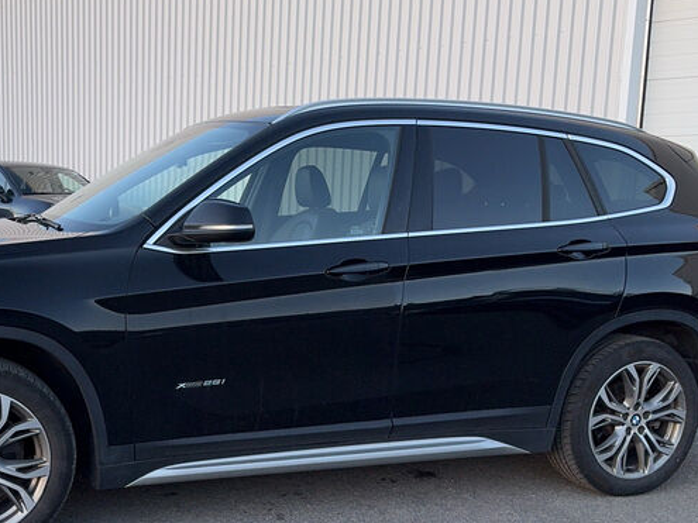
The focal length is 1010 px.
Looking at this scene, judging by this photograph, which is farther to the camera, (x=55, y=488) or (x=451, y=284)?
(x=451, y=284)

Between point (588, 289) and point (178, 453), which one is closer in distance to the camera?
point (178, 453)

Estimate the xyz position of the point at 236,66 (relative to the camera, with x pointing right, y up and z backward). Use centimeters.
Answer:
(-176, 300, -1583)

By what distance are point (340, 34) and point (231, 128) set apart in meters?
10.2

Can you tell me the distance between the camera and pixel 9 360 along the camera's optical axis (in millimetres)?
3748

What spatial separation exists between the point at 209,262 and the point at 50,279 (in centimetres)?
64

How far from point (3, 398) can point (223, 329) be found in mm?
896

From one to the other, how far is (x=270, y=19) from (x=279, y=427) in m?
12.1

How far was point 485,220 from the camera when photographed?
4.61m

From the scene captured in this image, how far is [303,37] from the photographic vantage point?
48.8 ft

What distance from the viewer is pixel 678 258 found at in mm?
4984

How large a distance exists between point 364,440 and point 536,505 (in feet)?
3.20

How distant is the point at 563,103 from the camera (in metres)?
12.3

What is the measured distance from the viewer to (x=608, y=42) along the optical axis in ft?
39.5

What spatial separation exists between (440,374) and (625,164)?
1426 millimetres

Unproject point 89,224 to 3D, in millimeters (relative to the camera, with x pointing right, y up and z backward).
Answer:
(-1095, 158, -4202)

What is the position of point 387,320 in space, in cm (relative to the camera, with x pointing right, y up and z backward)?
(16, -25, -429)

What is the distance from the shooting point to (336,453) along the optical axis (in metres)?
4.27

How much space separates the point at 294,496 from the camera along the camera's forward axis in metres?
4.63

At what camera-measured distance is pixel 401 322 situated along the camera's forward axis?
4322mm
